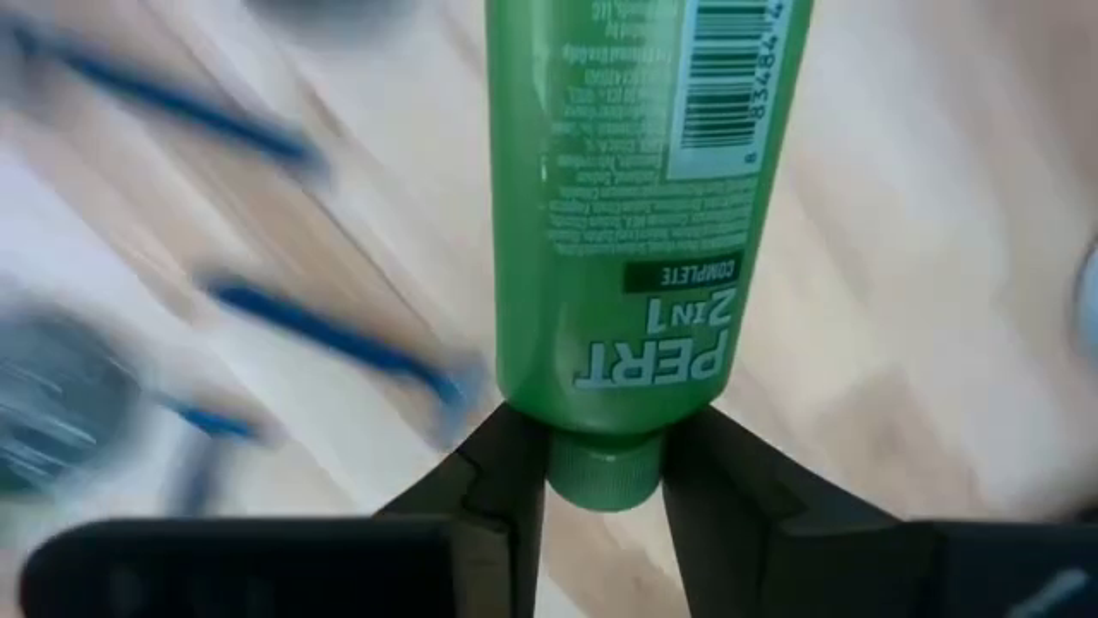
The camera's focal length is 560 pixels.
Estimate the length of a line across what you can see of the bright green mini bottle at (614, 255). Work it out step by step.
Real span ~ 3.7 cm
Endpoints: (494, 255), (755, 255)
Span in the image = 755 - 494 = 261 px
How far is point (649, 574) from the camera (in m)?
0.258
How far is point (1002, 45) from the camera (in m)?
0.208
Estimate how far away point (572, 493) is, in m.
0.092
